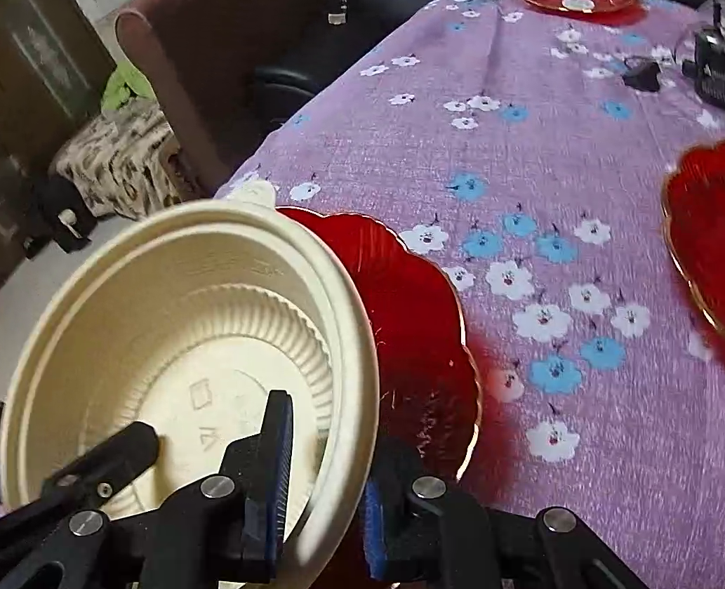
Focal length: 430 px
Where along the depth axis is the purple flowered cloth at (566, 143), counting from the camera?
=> 257 millimeters or so.
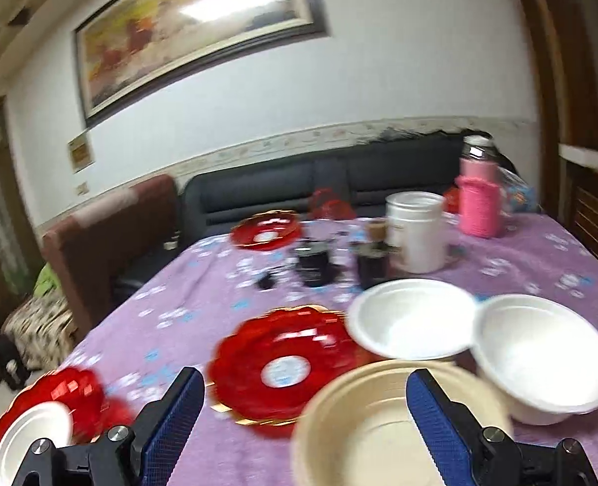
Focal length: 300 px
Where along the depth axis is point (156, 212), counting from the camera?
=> 1653 millimeters or so.
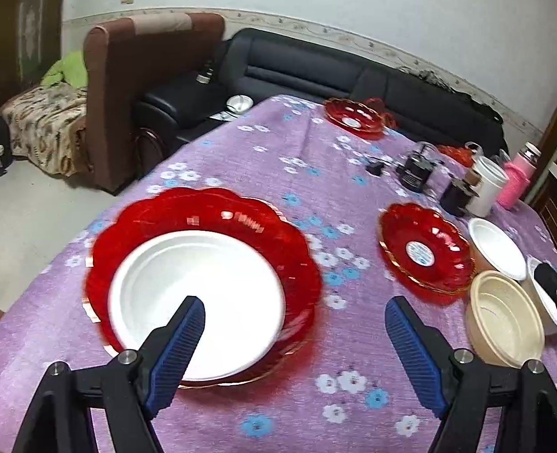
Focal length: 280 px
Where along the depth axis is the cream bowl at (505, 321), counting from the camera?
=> 276 millimeters or so.
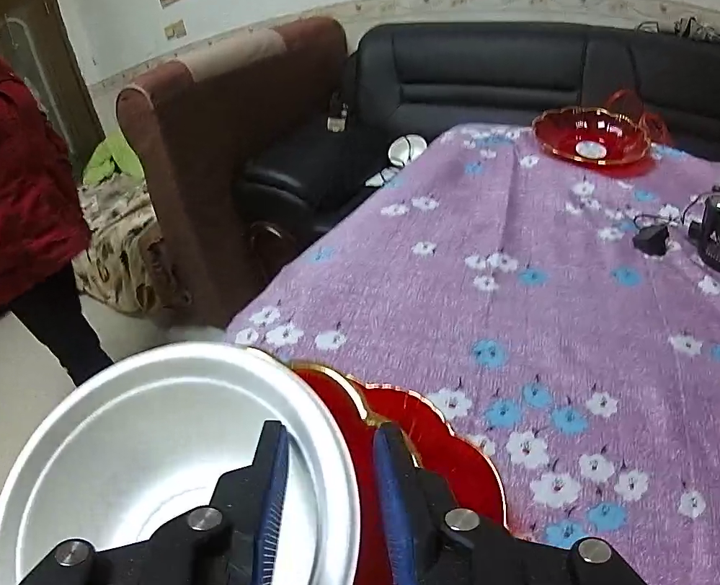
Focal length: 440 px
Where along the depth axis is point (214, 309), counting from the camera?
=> 1464 millimeters or so.
